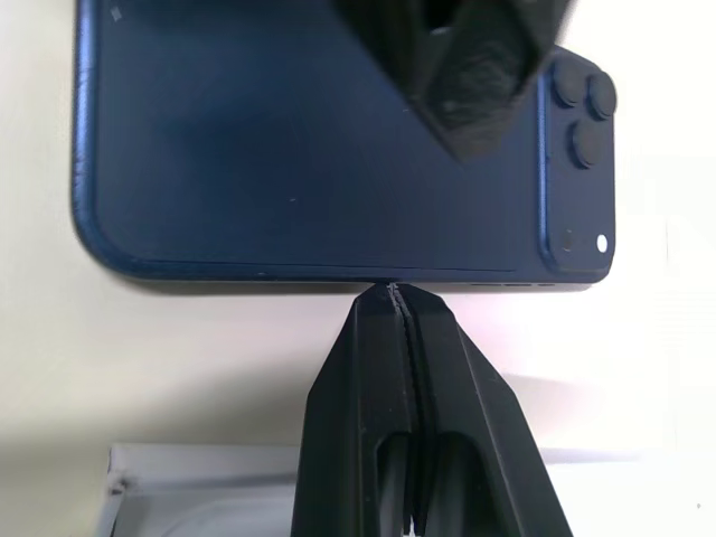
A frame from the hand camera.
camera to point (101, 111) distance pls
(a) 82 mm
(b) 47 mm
a
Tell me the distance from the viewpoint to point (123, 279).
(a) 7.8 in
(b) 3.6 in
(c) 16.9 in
b
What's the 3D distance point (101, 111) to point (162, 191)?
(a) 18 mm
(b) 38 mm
a
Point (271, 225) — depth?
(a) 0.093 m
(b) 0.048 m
a
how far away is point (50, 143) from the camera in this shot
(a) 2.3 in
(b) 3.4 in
b
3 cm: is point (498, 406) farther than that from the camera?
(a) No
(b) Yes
b
